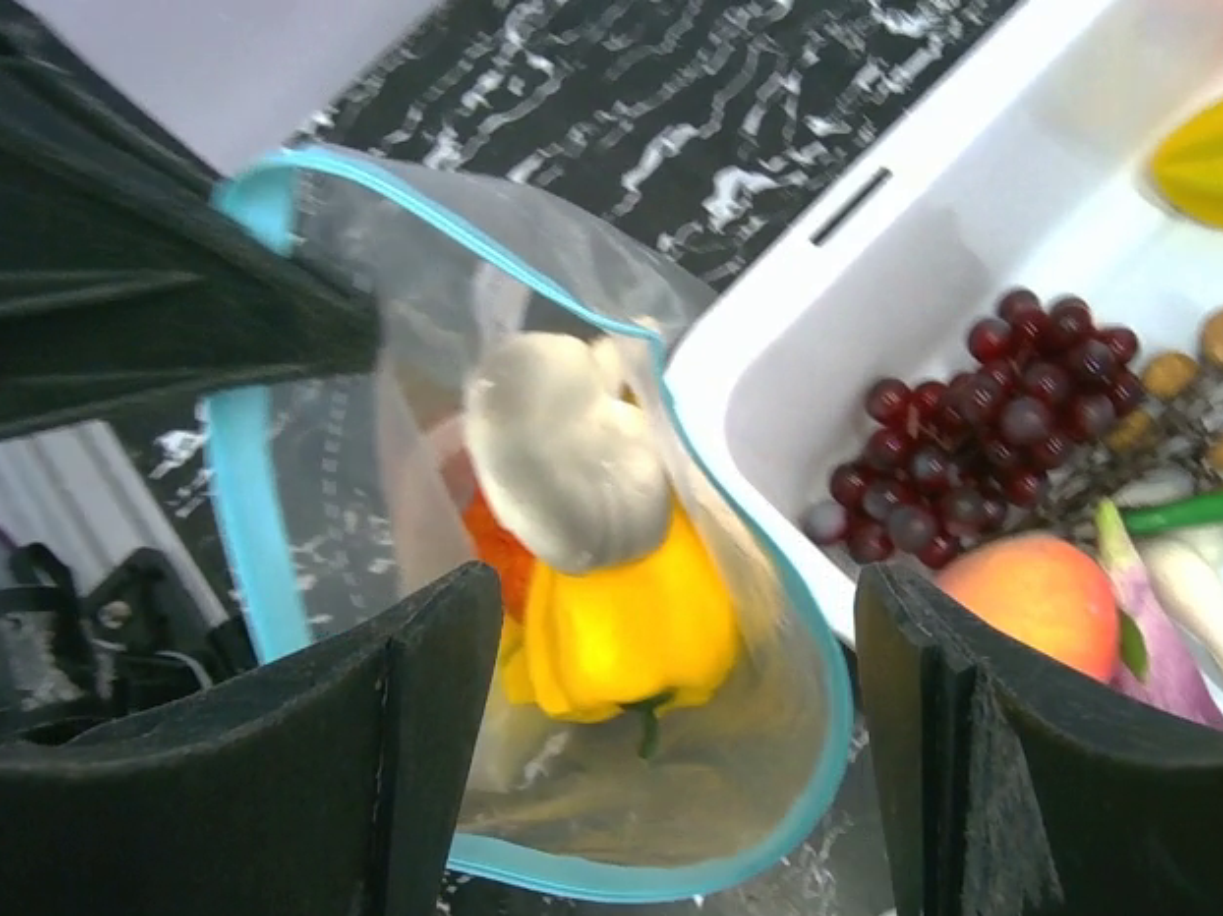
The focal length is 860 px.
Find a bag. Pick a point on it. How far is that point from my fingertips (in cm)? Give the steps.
Where the fingertips would meet: pixel (675, 579), depth ≈ 14.9 cm
Bag: pixel (364, 462), depth ≈ 20.3 cm
Ahead = object depth − fingertip depth = 20.3 − 14.9 = 5.4 cm
Right of the fingertips ≈ -7.7 cm
Down from the fingertips ≈ -2.1 cm
Total distance = √(ahead² + right² + down²) = √(5.4² + (-7.7)² + (-2.1)²) = 9.6 cm
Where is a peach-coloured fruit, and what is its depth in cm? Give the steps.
Pixel: (1025, 580)
Edges: (968, 552), (1118, 630)
Apparent size = √((1118 − 968)² + (630 − 552)²) = 169 px
True size ≈ 6.1 cm
Distance = focal length × true size / apparent size = 860 × 6.1 / 169 = 31.0 cm
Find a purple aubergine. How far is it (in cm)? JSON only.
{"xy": [1170, 673], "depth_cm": 31.4}
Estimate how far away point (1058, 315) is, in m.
0.363
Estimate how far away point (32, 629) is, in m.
0.346
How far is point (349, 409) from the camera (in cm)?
19.3
